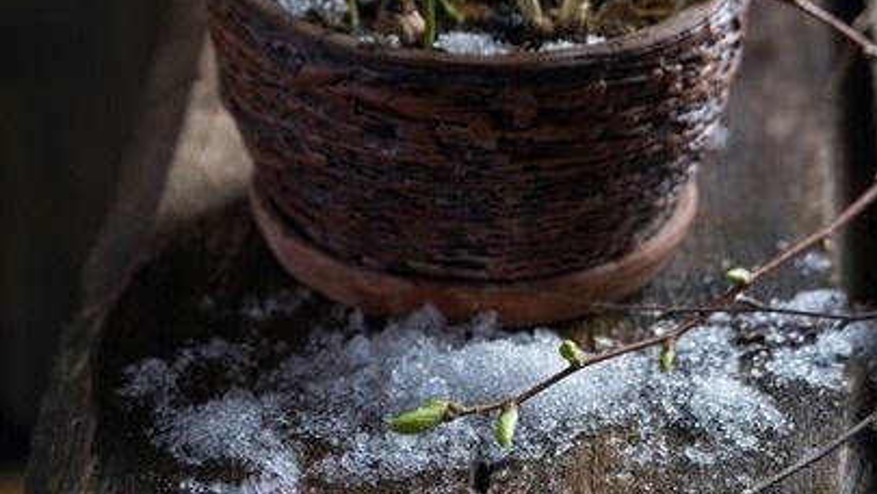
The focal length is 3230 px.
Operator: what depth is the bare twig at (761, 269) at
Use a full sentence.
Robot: Relative to the camera, the bare twig at (761, 269) sits at a depth of 1017 millimeters.
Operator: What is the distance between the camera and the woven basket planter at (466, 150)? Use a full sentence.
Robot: The z-distance from the camera to the woven basket planter at (466, 150) is 999 millimeters.
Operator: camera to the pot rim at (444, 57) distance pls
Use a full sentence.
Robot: The range from the camera to the pot rim at (444, 57) is 988 millimeters.
